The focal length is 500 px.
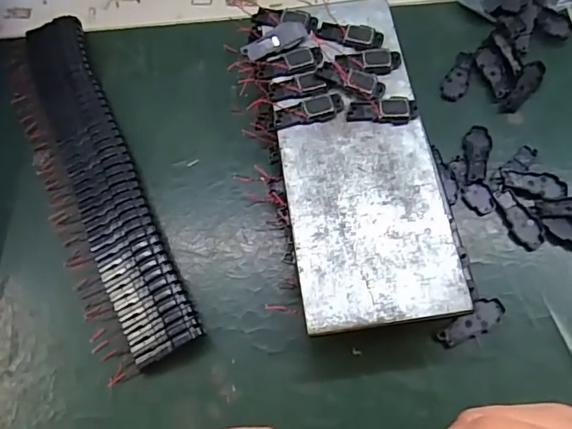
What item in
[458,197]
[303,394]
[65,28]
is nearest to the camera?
[303,394]

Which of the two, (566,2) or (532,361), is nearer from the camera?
(532,361)

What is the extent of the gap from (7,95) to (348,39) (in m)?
0.231

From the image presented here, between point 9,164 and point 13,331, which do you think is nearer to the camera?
point 13,331

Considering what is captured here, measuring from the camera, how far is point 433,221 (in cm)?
25.5

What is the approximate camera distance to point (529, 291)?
0.278m

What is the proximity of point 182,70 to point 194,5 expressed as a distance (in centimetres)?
5.8

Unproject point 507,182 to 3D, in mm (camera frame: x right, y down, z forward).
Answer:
(132, -19, 299)

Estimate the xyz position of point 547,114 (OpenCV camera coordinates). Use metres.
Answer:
(0.167, -0.064, 0.320)

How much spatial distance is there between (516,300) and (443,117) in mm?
122

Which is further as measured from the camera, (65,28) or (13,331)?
(65,28)

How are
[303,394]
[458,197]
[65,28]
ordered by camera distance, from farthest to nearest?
[65,28]
[458,197]
[303,394]

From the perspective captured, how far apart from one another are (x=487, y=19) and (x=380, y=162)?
15.8 cm

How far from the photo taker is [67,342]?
27.3cm

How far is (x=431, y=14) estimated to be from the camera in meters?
0.356

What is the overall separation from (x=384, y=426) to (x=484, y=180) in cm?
15.3

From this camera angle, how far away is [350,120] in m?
0.280

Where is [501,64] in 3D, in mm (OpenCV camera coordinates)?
(142, -99, 330)

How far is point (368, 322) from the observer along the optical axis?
23.7 cm

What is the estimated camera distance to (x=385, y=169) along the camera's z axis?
268 mm

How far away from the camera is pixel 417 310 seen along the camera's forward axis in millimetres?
237

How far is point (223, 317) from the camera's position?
0.279m

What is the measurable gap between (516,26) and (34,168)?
0.331 m
